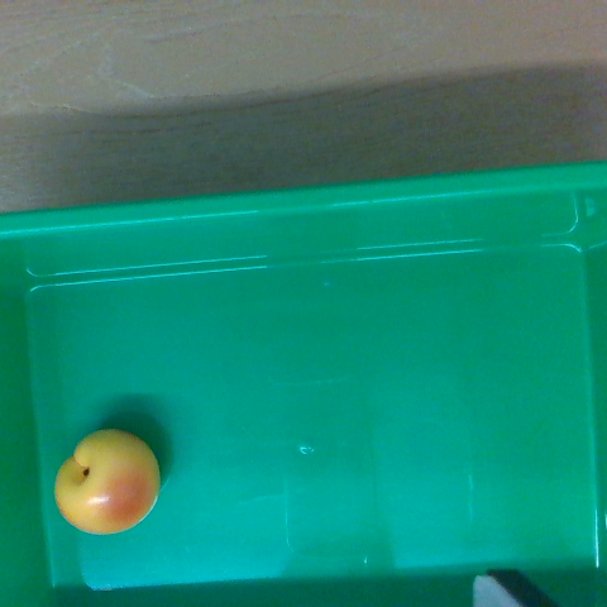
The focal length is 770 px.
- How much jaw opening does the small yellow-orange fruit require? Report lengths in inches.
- It measures about 2.2 inches.
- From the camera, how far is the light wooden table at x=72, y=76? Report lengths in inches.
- It's roughly 19.0 inches from the lens.
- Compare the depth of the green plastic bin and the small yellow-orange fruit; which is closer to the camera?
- Looks like the green plastic bin.
